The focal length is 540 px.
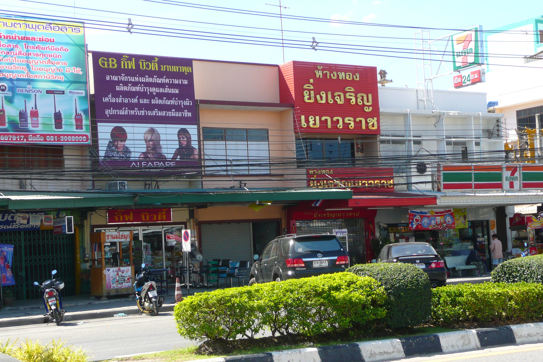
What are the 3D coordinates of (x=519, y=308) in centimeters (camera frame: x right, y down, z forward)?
(390, 200, 847)

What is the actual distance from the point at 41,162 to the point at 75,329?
27.3 feet

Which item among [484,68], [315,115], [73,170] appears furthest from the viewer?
[484,68]

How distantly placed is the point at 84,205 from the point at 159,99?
548 cm

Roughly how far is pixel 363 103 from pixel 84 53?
11.6 metres

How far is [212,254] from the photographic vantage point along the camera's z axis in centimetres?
2170

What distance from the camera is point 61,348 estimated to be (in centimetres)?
761

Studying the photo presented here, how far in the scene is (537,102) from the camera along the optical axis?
3167cm

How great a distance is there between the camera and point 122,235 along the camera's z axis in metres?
17.9

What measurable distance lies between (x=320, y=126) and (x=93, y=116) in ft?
29.3

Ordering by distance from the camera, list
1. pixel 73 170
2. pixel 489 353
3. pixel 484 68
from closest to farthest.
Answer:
pixel 489 353, pixel 73 170, pixel 484 68

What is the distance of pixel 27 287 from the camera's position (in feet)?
60.6

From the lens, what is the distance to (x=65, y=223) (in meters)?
16.8

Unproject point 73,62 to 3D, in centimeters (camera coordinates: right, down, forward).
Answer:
(-675, -406, 1839)

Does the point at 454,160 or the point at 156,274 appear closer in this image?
the point at 156,274

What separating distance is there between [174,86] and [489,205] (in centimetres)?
1603

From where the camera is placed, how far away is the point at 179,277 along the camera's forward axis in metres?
20.7

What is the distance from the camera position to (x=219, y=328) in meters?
7.22

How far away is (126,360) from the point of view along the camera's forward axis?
7.36 meters

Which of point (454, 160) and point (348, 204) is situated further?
point (454, 160)

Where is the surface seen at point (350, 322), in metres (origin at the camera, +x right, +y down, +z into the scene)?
(1.13, 2.02, 7.70)

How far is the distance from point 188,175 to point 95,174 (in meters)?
3.45

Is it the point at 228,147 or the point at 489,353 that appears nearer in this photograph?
the point at 489,353
